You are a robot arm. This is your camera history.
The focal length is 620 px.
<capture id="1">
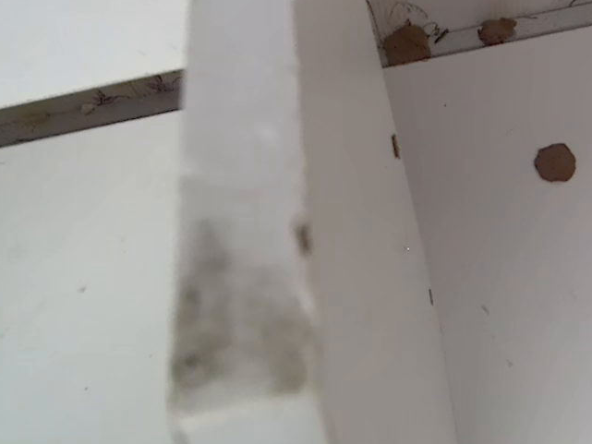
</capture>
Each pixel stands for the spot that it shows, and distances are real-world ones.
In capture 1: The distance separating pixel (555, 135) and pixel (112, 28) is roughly 369 mm.
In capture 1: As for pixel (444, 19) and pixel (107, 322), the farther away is pixel (444, 19).
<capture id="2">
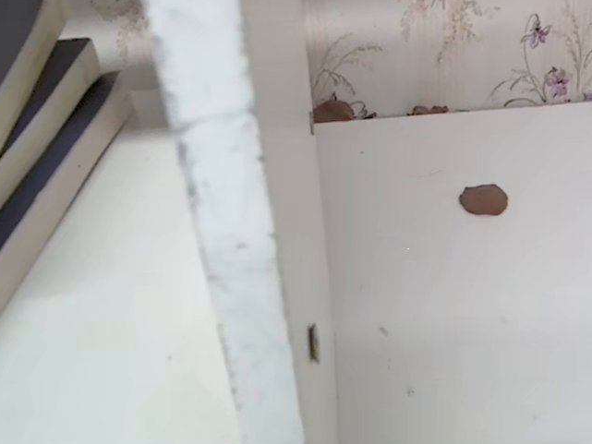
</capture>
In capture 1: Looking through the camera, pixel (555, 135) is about 441 mm away.
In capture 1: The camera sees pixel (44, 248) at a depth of 201 mm.
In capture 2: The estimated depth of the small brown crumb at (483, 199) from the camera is 368 mm.
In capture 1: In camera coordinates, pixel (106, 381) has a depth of 175 mm.
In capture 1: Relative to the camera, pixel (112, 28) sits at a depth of 160 mm.
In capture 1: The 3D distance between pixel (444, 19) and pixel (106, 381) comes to 451 mm.
